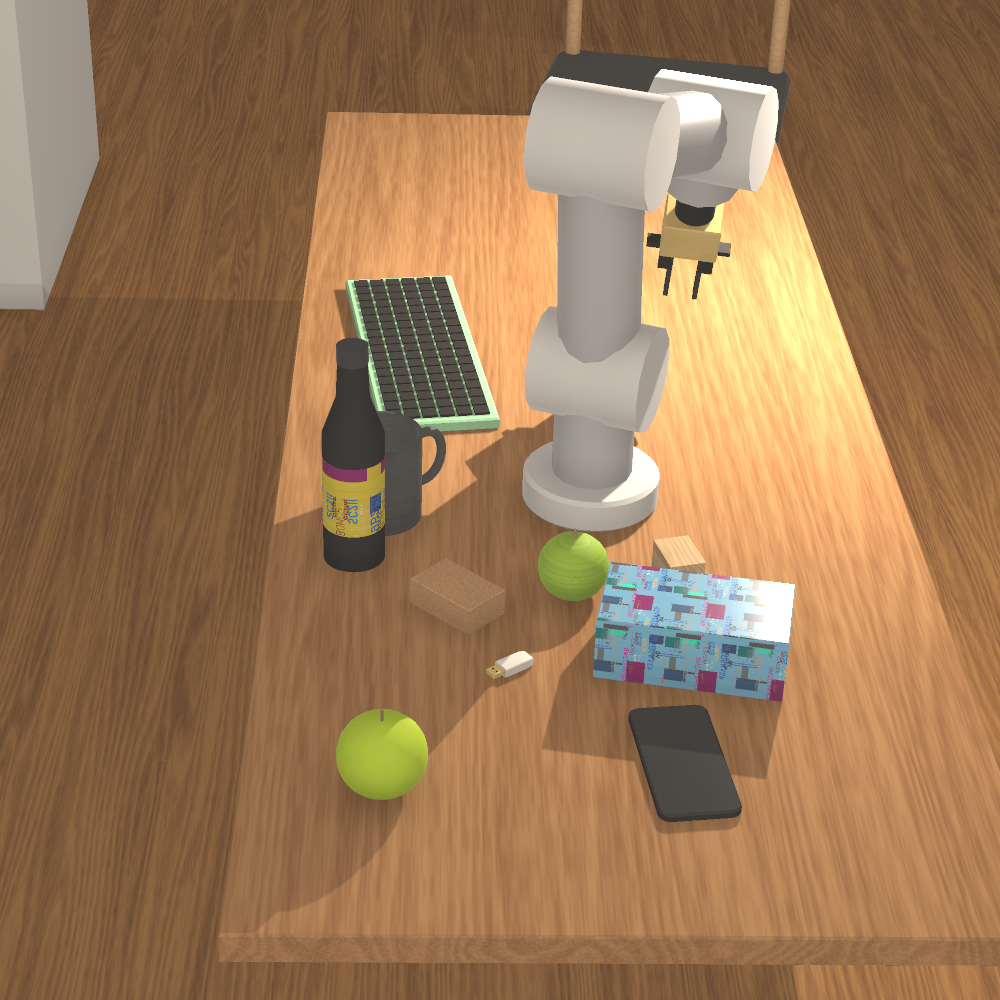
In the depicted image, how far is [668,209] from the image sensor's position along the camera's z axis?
2198 millimetres

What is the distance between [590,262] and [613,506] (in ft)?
0.859

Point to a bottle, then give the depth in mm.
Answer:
(353, 467), 1938 mm

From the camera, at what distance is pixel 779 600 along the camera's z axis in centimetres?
186.7

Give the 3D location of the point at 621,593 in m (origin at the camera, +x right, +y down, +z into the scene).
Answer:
(0.110, 0.084, 1.869)

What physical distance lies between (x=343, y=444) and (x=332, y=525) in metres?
0.094

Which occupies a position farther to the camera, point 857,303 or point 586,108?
point 857,303

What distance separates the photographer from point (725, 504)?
2.126 m

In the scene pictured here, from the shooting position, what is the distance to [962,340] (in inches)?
154.82

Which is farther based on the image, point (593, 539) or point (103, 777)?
point (103, 777)

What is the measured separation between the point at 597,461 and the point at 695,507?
0.128m

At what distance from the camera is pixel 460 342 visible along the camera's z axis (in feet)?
7.801

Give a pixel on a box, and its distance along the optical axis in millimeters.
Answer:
(457, 596), 1921 millimeters

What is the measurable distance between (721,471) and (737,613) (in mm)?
361

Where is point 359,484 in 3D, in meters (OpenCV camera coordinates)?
(-0.132, -0.015, 1.949)

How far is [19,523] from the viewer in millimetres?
3292

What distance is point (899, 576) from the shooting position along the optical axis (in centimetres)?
202.2

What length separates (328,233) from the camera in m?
2.661

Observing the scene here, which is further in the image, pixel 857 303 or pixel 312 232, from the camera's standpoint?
pixel 857 303
